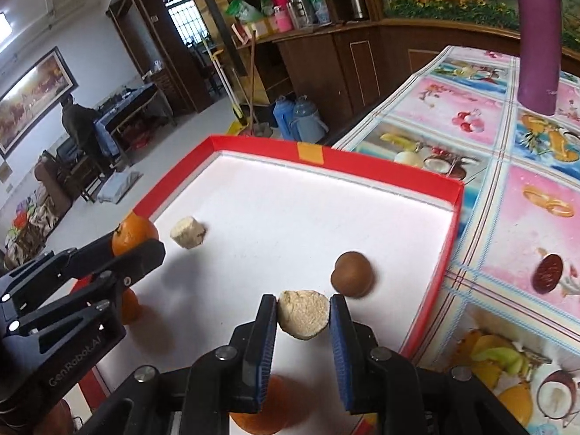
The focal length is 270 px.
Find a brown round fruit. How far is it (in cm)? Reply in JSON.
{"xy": [352, 274], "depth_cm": 14.2}
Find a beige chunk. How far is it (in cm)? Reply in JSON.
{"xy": [304, 315], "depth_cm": 11.5}
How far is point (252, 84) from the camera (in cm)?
179.9
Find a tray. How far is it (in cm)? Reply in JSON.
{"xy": [260, 147], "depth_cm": 25.1}
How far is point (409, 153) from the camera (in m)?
0.231
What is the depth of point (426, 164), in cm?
22.0
